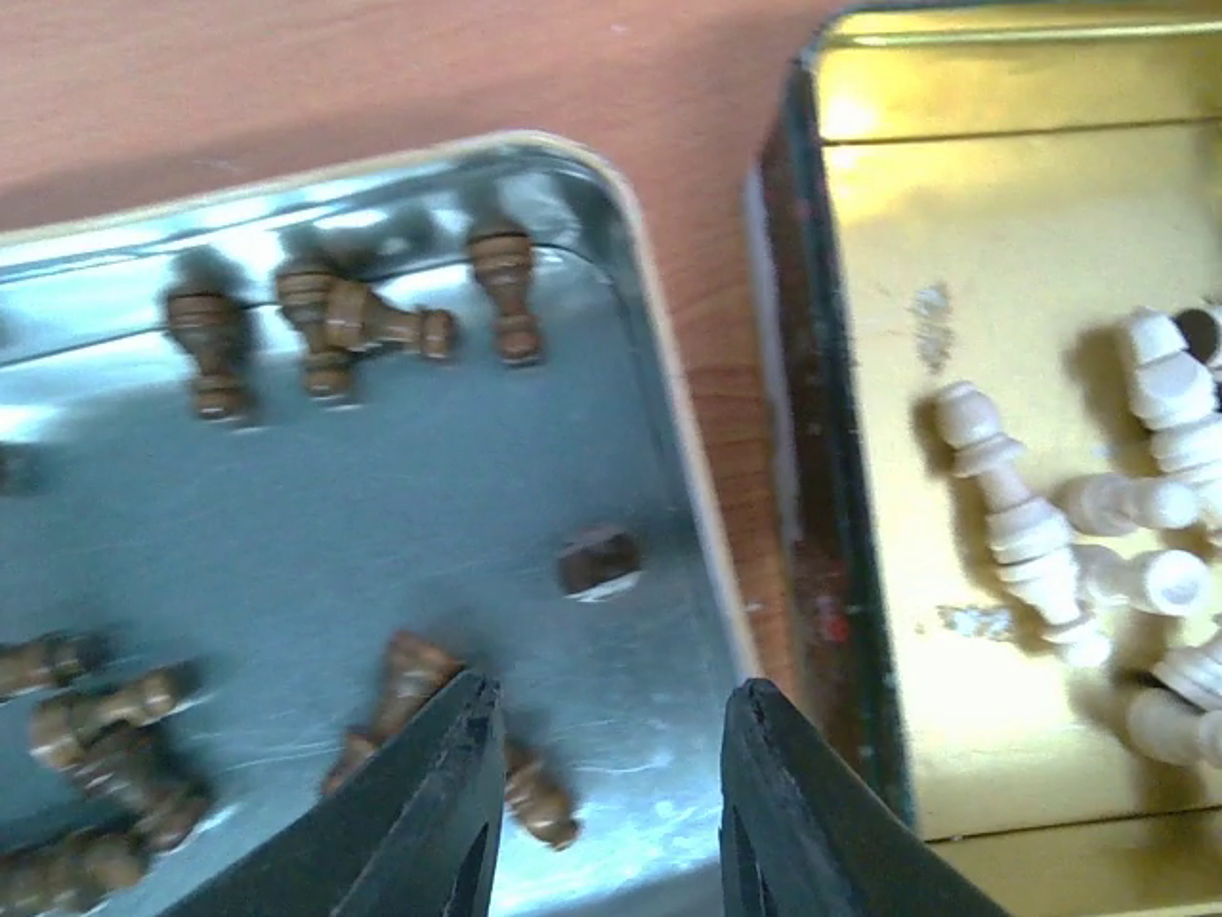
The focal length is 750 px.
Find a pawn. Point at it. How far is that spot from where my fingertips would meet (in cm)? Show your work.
Where the fingertips would meet: pixel (621, 709), depth ≈ 9.6 cm
Pawn: pixel (205, 325), depth ≈ 16.4 cm
Forward = object depth − fingertip depth = 16.4 − 9.6 = 6.8 cm
Right of the fingertips ≈ -9.1 cm
Down from the fingertips ≈ -6.1 cm
Distance = √(forward² + right² + down²) = √(6.8² + (-9.1)² + (-6.1)²) = 12.9 cm
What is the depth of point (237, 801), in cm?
16.4
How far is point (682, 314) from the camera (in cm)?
18.6
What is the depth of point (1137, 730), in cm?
17.1
